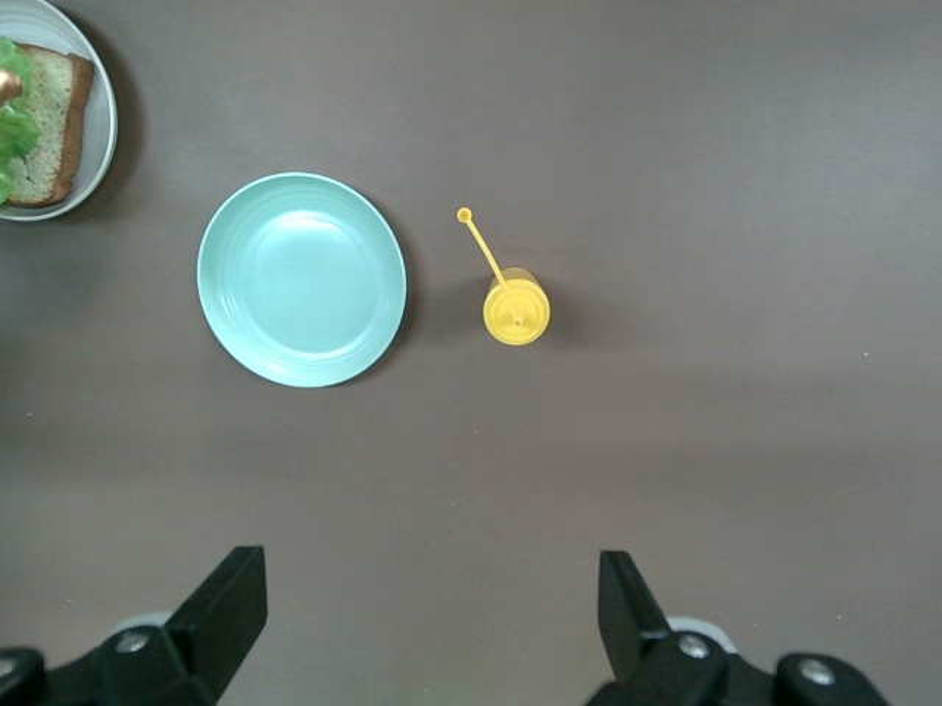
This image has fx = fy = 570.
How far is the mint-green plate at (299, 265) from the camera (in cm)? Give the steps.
Physical size ≈ 19.9 cm
Opposite edges: (301, 174), (301, 386)
Size in the image = 386 − 174 = 212 px
Distance from the camera = focal length × physical size ÷ size in the image = 570 × 19.9 ÷ 212 = 53.5 cm
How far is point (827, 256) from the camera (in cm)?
52.3
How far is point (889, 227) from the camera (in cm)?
51.5
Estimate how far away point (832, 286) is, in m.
0.528
